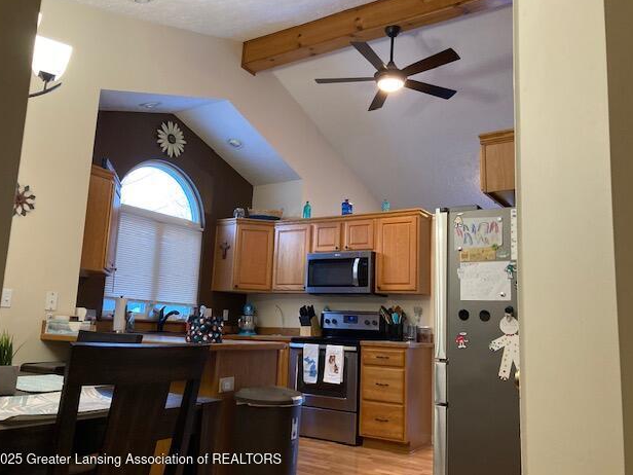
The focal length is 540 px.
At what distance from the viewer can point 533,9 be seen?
1059mm

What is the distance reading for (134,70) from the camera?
466 cm

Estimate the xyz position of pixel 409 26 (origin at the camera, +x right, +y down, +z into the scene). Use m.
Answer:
(0.81, -1.84, 4.74)

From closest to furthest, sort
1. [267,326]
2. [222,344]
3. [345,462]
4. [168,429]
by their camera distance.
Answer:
[168,429] < [222,344] < [345,462] < [267,326]

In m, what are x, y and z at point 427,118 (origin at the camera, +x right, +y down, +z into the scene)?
(1.21, -1.28, 5.89)

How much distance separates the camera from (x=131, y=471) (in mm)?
1324

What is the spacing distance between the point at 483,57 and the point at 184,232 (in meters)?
3.53

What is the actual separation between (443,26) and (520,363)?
4.46 m

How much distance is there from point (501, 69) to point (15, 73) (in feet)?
16.7

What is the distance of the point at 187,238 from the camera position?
6005mm

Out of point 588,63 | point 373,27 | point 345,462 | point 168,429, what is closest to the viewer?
point 588,63

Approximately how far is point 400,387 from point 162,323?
2.44 meters

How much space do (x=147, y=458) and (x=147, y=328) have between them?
4225 millimetres

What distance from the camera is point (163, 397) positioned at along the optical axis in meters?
1.41

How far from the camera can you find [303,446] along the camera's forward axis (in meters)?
4.51

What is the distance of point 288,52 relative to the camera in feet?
17.4

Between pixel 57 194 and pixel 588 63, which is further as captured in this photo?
pixel 57 194

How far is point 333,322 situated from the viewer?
5.47m

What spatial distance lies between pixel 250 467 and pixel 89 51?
134 inches

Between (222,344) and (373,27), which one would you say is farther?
(373,27)

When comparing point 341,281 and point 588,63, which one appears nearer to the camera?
point 588,63

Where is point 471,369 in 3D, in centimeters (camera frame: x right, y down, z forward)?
(87, 74, 306)

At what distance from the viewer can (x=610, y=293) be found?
84 cm
